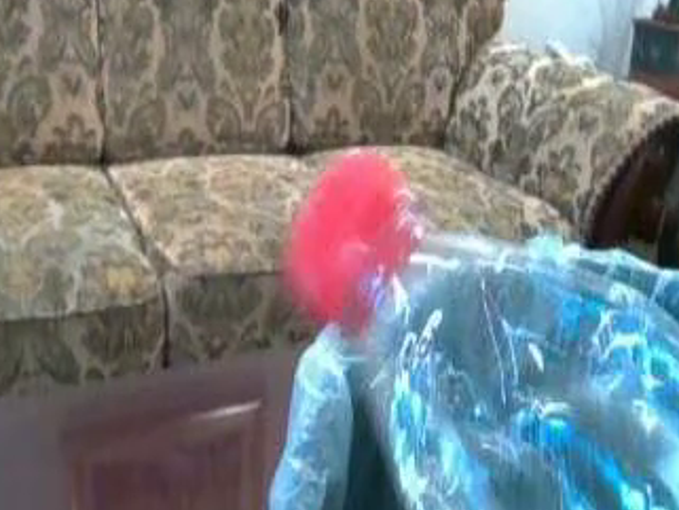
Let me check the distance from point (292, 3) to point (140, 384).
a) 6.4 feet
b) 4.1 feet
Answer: b) 4.1 feet
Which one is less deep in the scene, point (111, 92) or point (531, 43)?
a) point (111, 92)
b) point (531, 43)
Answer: a) point (111, 92)
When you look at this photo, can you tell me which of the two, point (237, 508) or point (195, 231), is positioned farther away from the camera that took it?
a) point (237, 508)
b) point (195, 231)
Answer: b) point (195, 231)
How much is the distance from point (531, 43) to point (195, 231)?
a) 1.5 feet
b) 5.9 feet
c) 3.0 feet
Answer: b) 5.9 feet
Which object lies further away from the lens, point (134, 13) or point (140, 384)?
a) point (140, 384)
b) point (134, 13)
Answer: b) point (134, 13)
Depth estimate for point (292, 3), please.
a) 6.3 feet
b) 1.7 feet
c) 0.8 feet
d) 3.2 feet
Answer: a) 6.3 feet
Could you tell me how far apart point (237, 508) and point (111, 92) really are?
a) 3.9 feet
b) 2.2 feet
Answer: a) 3.9 feet
